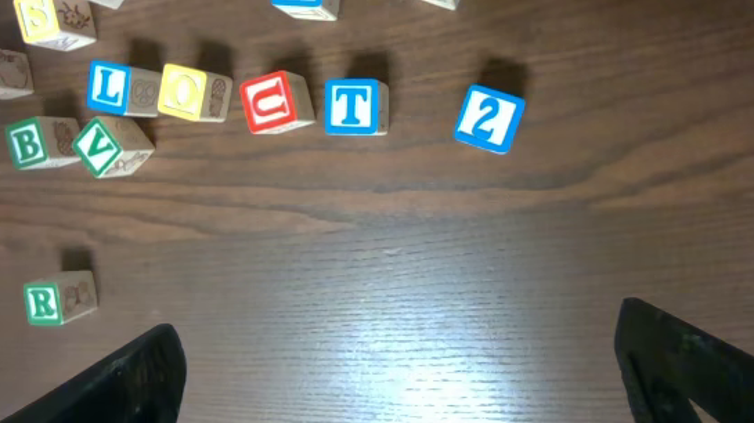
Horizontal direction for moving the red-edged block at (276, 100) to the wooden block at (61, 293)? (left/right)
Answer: Left.
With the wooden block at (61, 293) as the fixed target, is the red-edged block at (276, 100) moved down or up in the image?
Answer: Down.
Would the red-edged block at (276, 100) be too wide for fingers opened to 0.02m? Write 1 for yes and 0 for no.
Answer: 1
